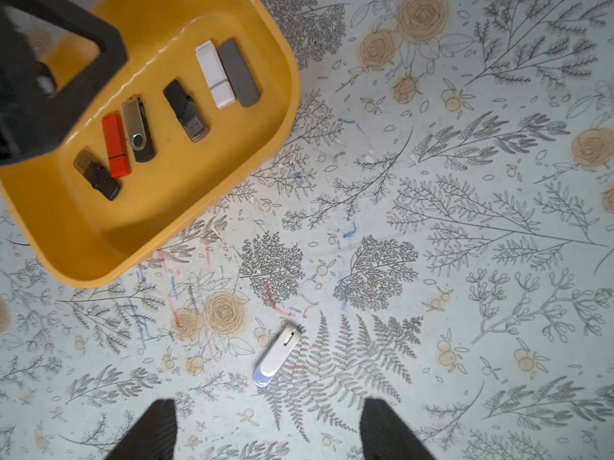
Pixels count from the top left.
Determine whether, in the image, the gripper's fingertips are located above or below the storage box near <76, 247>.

Below.

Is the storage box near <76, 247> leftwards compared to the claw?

Yes.

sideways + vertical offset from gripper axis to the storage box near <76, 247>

6.9 inches left, 1.9 inches down.

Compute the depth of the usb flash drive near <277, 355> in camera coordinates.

11.0 inches.

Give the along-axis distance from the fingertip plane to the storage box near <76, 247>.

7.3 inches.

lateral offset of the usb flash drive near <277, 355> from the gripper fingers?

0.3 inches right.

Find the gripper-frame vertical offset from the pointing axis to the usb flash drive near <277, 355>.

4.9 inches down.

